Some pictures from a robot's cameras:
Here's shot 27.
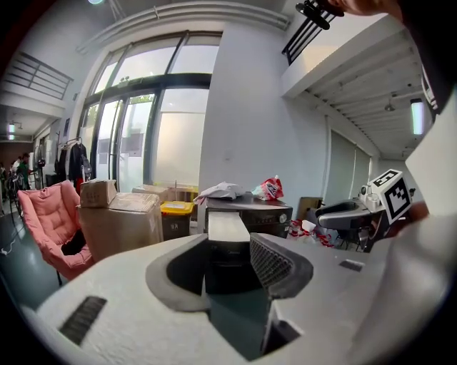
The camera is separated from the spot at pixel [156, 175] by 165 cm.
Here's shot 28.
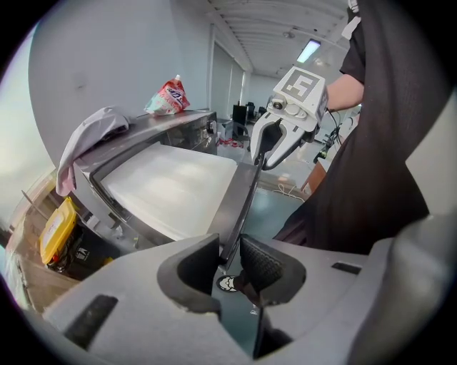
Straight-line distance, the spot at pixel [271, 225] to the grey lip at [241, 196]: 108 cm.
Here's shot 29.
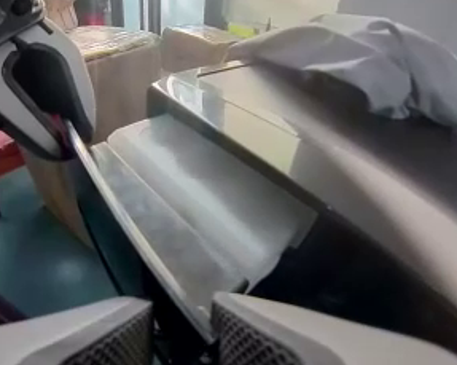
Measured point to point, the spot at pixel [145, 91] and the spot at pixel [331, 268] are 67 cm apart.
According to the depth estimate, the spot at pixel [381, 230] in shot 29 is 12 cm from the camera.
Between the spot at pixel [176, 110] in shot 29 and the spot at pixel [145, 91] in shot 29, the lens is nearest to the spot at pixel [176, 110] in shot 29.
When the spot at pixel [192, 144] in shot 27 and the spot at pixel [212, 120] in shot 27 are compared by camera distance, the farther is the spot at pixel [192, 144] in shot 27.
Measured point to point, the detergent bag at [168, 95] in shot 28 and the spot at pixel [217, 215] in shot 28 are 60 cm apart.
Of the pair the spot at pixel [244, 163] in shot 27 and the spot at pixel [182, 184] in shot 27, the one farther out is the spot at pixel [182, 184] in shot 27.
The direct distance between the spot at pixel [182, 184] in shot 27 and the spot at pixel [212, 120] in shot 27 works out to 111 cm.
